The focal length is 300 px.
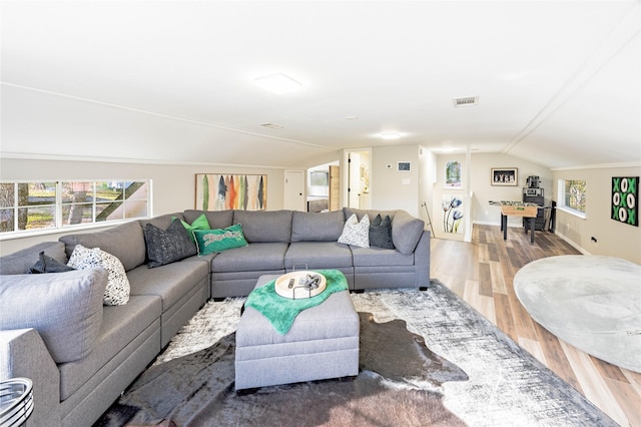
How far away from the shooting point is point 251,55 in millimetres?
2059

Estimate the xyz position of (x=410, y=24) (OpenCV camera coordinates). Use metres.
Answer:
(0.50, -1.05, 1.65)

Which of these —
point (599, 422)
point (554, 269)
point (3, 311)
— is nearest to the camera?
point (3, 311)

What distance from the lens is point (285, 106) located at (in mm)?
3432

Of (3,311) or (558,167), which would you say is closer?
(3,311)

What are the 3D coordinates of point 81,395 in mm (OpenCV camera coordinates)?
(-1195, 910, 1491)

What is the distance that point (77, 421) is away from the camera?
146 cm

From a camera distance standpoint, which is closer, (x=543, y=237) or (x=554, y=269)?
(x=554, y=269)

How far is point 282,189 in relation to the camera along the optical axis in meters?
7.83

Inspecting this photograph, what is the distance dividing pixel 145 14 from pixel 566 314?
3487mm

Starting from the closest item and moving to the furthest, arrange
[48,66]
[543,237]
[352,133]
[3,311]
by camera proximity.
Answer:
[3,311] → [48,66] → [352,133] → [543,237]

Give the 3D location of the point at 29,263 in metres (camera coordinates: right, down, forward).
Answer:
(-1.89, 0.32, 1.93)

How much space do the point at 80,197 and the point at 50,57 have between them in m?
2.80

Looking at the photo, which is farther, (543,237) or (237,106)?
(543,237)

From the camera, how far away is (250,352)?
1.84 meters

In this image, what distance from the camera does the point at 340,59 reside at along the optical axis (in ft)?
6.95

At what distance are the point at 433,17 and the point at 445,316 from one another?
245 cm

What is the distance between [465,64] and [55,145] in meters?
4.54

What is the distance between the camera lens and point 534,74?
2.33 meters

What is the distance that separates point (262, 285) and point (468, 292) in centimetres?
244

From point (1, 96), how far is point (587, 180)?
8.25 metres

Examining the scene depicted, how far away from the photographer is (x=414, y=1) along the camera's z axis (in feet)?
4.76

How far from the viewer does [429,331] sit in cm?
257
